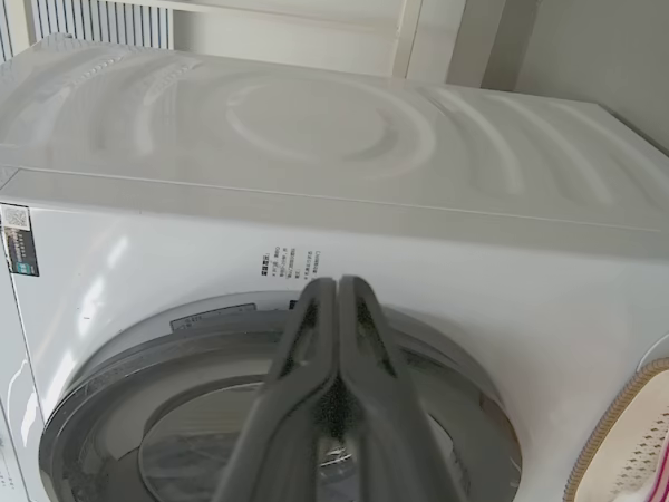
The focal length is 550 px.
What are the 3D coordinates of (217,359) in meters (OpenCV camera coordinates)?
(-0.099, 0.092, 0.458)

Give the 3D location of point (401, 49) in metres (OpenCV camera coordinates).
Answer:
(0.153, -0.461, 1.264)

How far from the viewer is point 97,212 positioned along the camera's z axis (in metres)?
0.420

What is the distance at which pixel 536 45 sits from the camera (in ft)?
3.630

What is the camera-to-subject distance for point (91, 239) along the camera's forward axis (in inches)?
16.59

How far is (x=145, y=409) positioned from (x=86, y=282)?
0.135 meters

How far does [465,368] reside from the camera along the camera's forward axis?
48.3cm

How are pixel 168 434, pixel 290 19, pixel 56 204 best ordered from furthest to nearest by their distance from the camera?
pixel 290 19, pixel 168 434, pixel 56 204

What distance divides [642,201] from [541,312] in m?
0.205

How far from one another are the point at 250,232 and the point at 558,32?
2.820ft

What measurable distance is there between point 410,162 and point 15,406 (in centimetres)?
46.1

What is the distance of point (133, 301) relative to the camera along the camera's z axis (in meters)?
0.450

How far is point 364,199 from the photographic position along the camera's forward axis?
0.492 metres

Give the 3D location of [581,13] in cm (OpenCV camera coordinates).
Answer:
(42.3, -40.6, 94.4)

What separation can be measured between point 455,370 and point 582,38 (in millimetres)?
730

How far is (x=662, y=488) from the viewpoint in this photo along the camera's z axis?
52.7 cm

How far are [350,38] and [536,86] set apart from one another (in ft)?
1.491

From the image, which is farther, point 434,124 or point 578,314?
point 434,124

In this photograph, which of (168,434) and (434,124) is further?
(434,124)

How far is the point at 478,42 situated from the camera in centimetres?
119.1

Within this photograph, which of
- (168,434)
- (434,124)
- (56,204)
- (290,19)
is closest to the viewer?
(56,204)

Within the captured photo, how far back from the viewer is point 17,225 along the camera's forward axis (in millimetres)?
418

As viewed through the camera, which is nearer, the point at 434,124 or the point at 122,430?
the point at 122,430
